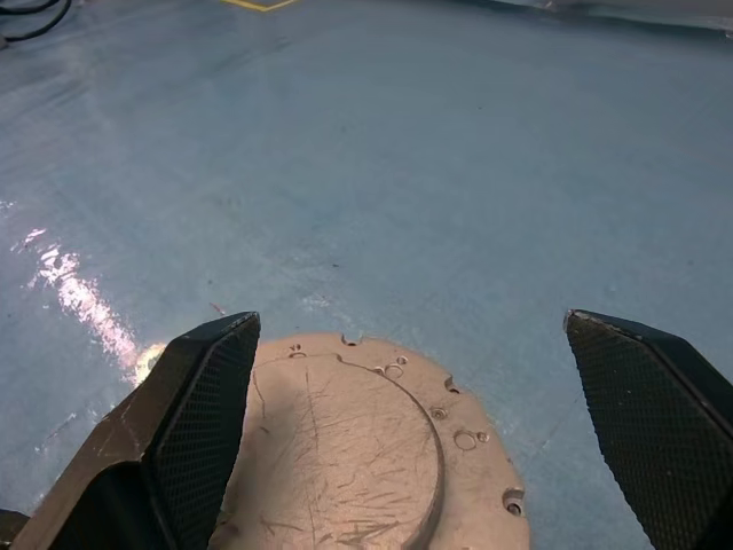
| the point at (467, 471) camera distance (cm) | 10.1 |
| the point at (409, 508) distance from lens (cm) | 9.3 |
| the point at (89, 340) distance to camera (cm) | 21.4 |
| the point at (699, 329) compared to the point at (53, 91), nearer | point at (699, 329) |
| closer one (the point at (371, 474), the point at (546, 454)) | point at (371, 474) |
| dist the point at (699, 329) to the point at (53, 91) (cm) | 58.6 |
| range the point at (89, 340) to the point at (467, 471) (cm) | 19.1 |
